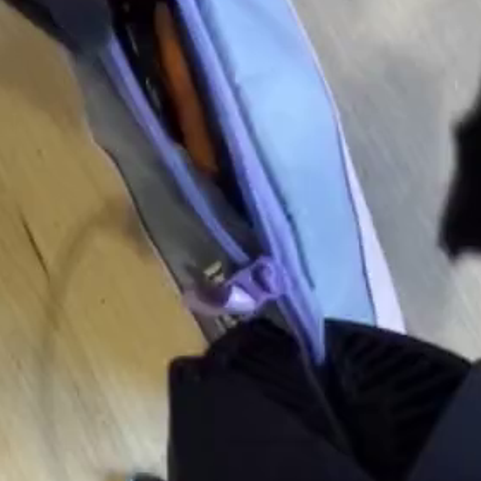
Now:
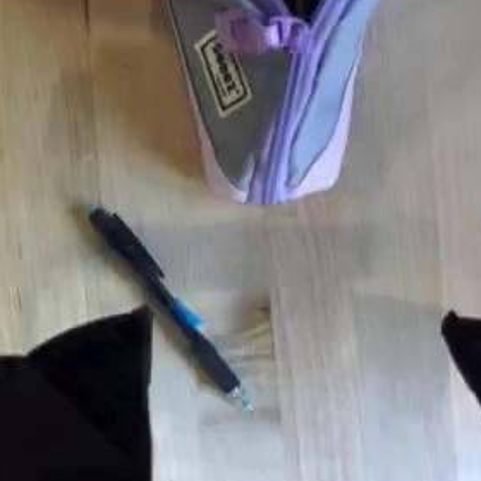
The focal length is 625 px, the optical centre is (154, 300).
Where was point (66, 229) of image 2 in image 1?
out of view
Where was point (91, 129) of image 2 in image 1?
[93, 383]
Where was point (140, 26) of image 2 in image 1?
[103, 248]
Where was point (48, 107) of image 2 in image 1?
[37, 373]
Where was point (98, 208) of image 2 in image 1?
[136, 478]
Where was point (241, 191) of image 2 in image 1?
hidden
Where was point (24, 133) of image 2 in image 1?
[22, 411]
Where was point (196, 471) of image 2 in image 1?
out of view
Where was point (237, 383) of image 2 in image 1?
out of view
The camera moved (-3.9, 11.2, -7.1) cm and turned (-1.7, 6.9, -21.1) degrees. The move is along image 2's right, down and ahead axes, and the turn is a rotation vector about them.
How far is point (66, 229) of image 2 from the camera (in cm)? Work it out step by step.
Match in image 1: out of view, so can't triangulate
Estimated depth ≈ 37.1 cm
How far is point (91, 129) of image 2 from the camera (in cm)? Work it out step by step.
Match in image 1: (93, 383)
Lens distortion: small
Without the rotation = (93, 383) rotated by (1.7, -6.9, 21.1) degrees = (-5, 324)
Parallax in y = 324 − 129 = 195 px
Pixels from centre = 324 − 300 = 24 px
Depth = (focal length × move down − pixels from centre × move ahead) / parallax = (625 × 11.2 − 24 × (-7.1)) / 195 = (7000 − (-170.4)) / 195 = 7170.4 / 195 = 36.8 cm
